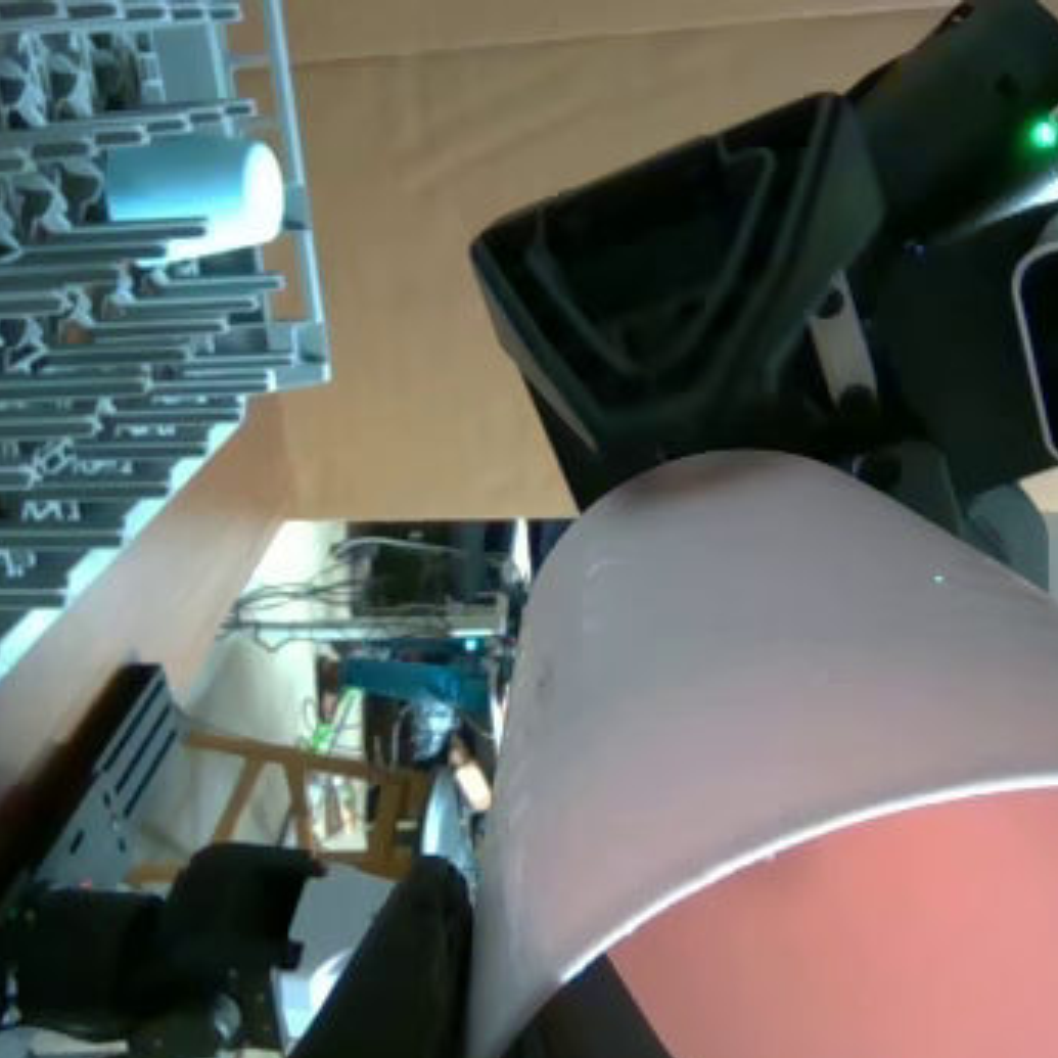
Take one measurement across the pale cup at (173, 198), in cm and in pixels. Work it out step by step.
Real size ≈ 10.2 cm
Edges: (105, 206), (284, 186)
Size in pixels = √((284 - 105)² + (206 - 186)²) = 180 px
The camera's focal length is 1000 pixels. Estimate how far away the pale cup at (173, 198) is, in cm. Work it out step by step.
Distance from the camera = focal length · real size / size in pixels = 1000 · 10.2 / 180 = 56.7 cm
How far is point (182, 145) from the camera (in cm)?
55.9
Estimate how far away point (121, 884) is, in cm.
58.6
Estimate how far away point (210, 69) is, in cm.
63.6
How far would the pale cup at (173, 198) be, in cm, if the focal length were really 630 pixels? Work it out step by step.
Distance from the camera = focal length · real size / size in pixels = 630 · 10.2 / 180 = 35.7 cm
